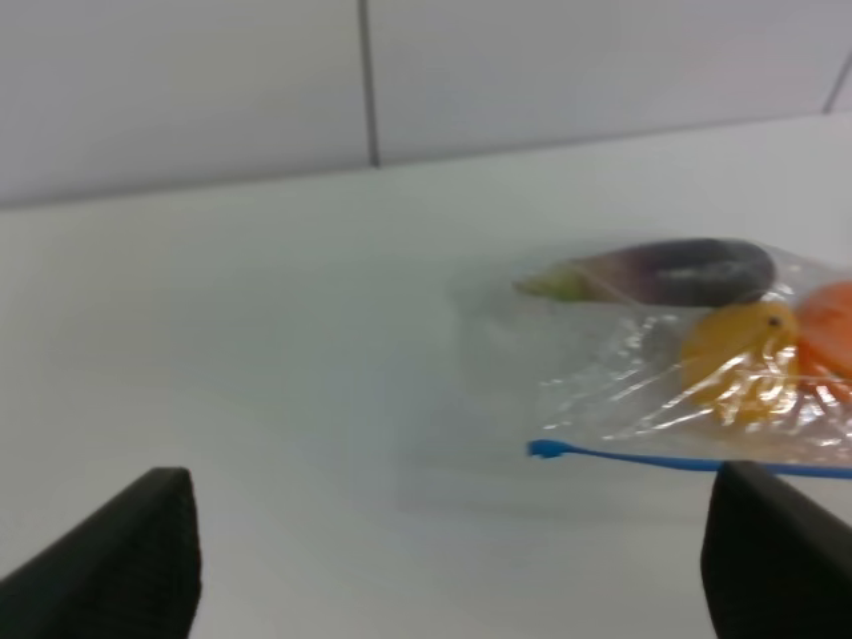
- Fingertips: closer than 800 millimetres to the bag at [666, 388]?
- Yes.
